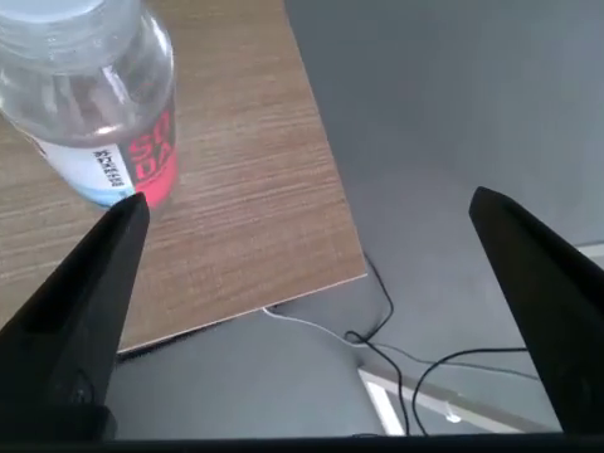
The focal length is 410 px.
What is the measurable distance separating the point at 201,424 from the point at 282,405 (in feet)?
0.673

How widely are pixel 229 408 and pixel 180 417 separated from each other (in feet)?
0.392

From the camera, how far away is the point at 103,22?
9.4 cm

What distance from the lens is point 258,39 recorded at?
13.07 inches

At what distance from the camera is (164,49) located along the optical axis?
0.129 m

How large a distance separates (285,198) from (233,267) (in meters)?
0.065

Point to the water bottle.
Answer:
[82,101]

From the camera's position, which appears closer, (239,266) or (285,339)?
(239,266)

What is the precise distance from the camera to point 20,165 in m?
0.259

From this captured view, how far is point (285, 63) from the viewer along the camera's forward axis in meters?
0.335

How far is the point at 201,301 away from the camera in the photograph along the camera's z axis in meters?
0.275

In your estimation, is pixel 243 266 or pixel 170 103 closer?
pixel 170 103

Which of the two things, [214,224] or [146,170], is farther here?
[214,224]

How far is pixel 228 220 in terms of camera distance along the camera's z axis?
293mm

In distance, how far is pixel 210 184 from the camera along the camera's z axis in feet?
0.967

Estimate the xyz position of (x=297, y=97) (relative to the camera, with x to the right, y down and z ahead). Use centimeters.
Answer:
(-0.4, -10.4, 33.2)

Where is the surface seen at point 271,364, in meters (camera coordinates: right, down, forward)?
(-0.081, 0.358, 1.064)

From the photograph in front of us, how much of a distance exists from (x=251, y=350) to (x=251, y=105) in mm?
853
